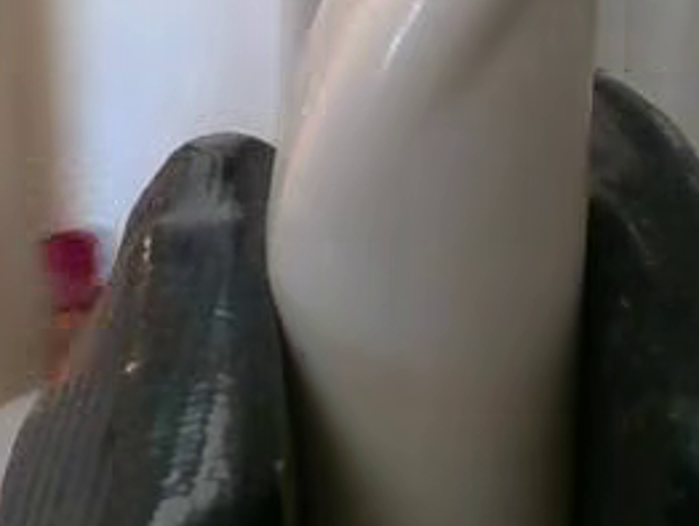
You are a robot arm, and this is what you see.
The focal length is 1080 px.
The range from the camera to the spot at pixel (572, 436) is 7.1 cm.
In camera coordinates, the spot at pixel (508, 471) has a depth of 7.0 cm.
The spot at pixel (310, 249) is at a depth of 6.4 cm.
The spot at pixel (292, 409) has a depth from the camera of 6.8 cm.
